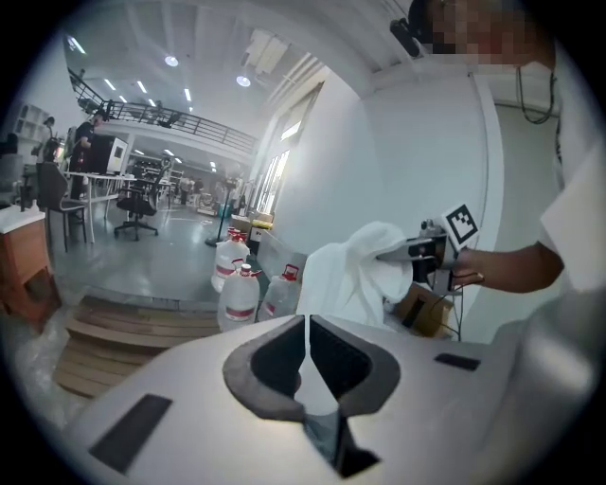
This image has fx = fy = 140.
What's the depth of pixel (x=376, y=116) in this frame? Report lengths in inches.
39.8 in
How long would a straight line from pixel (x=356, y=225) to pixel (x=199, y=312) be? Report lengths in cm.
146.7 cm
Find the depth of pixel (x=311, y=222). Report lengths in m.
1.576 m
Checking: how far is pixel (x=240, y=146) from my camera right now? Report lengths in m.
4.965 m
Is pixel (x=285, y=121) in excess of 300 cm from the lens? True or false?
true
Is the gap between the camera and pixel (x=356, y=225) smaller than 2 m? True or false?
true
